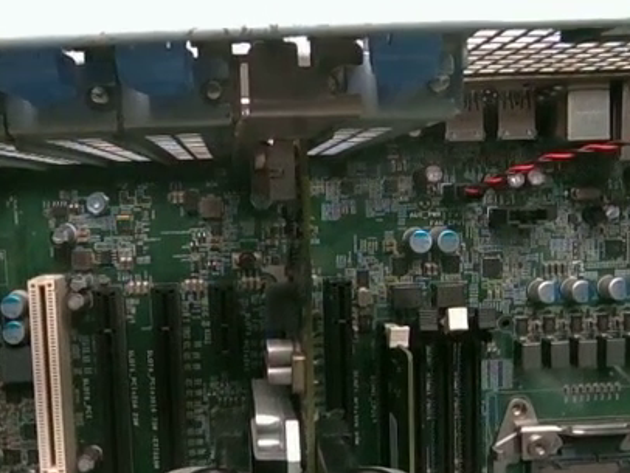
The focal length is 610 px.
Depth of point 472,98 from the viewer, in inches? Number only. 8
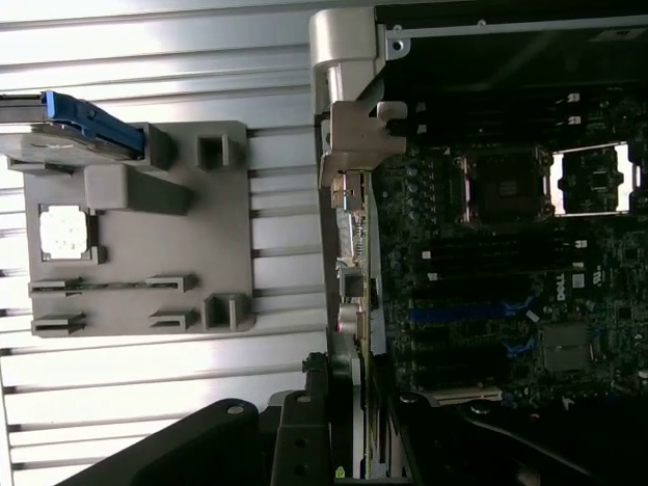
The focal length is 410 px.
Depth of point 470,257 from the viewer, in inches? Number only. 15
